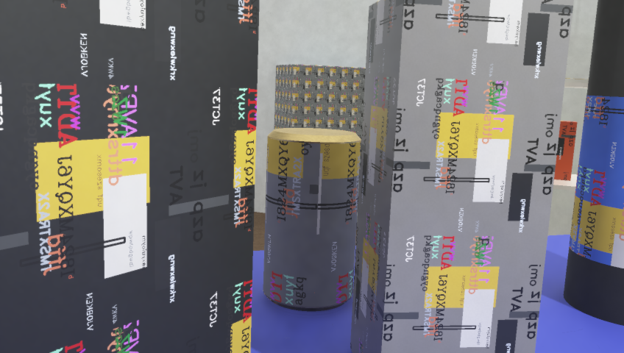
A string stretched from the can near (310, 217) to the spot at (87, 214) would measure 18.9 centimeters.
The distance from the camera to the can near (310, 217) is 38.5 centimeters.
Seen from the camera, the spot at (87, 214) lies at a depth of 21.5 centimeters.
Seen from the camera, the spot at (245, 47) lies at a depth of 27.1 centimeters.
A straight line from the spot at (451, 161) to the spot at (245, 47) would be 10.9 centimeters long.
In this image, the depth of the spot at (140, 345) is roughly 24.4 centimeters.
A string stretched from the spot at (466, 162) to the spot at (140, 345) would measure 16.3 centimeters.
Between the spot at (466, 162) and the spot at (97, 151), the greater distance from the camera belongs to the spot at (466, 162).
